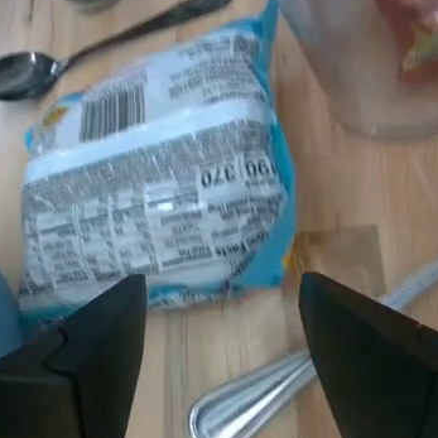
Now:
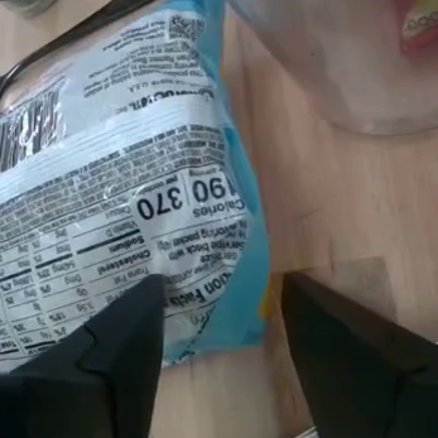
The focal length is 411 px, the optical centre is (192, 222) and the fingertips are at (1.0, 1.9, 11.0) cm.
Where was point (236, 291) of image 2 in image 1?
[269, 246]
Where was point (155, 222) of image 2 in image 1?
[212, 188]
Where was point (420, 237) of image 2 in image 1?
[403, 211]
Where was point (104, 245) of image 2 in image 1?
[170, 201]
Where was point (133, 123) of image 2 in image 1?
[203, 113]
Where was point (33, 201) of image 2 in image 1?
[117, 163]
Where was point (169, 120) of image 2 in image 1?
[231, 114]
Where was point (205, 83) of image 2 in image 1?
[258, 89]
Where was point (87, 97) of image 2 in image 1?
[168, 90]
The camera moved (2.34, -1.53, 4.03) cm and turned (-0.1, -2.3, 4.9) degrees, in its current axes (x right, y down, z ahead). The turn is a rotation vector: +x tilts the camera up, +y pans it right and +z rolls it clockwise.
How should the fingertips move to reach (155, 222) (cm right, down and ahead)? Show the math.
In image 1: (212, 188)
Lens distortion: small
Corrected for the turn = (212, 188) rotated by (0.1, 2.3, -4.9) degrees = (226, 185)
Disparity in x = 226 - 155 = 71 px
Pixels from centre = 226 - 192 = 34 px
Depth = (focal length * move right - pixels from centre * move ahead) / disparity = (411 * 2.34 - 34 * 4.03) / 71 = (961.74 - 137.02) / 71 = 824.72 / 71 = 11.6 cm
Right of the camera = (x - centre x) * depth / focal length = (155 - 192) * 11.6 / 411 = -1.0 cm
Down from the camera = (y - centre y) * depth / focal length = (222 - 222) * 11.6 / 411 = 0.0 cm
From the fingertips = (right, down, depth) - fingertips = (-1.0, 0.0, 11.6) - (1.0, 1.9, 11.0) = (-2.0, -1.9, 0.6) cm
Between the fingers? maybe
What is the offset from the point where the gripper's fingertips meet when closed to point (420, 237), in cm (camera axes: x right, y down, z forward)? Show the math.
In image 1: (403, 211)
Lens distortion: small
Corrected for the turn = (403, 211) rotated by (0.1, 2.3, -4.9) degrees = (423, 191)
Disparity in y = 191 - 237 = -46 px
Pixels from centre = 191 - 222 = -31 px
Depth = (focal length * move down - pixels from centre * move ahead) / disparity = (411 * (-1.53) - (-31) * 4.03) / (-46) = (-628.83 - (-124.93)) / (-46) = -503.9 / (-46) = 11.0 cm
Right of the camera = (x - centre x) * depth / focal length = (420 - 192) * 11.0 / 411 = 6.1 cm
Down from the camera = (y - centre y) * depth / focal length = (237 - 222) * 11.0 / 411 = 0.4 cm
From the fingertips = (right, down, depth) - fingertips = (6.1, 0.4, 11.0) - (1.0, 1.9, 11.0) = (5.1, -1.5, 0.0) cm
Between the fingers? no
